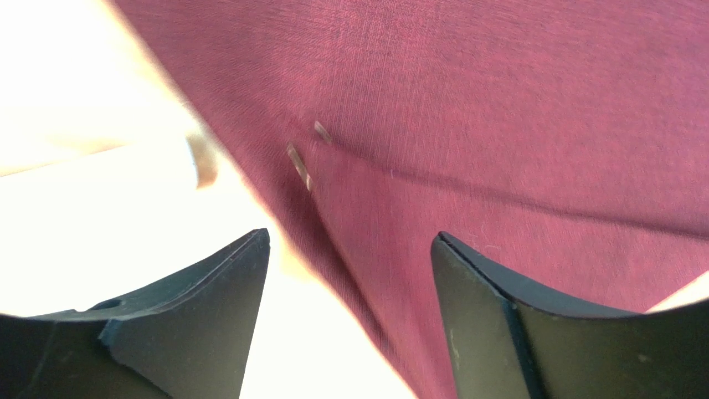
range to point x=20, y=173: 16.5 centimeters.
estimated depth of point x=234, y=200: 19.7 centimeters.
Euclidean distance point x=20, y=173 to point x=635, y=31: 35.3 centimeters.
point x=68, y=159 compared to point x=510, y=314, nearer: Point x=510, y=314.
measured distance point x=234, y=200 to point x=390, y=45: 12.4 centimeters.
estimated depth of point x=390, y=45: 20.1 centimeters.
point x=635, y=31 depth: 22.4 centimeters.
point x=648, y=330 z-depth: 4.3 centimeters.
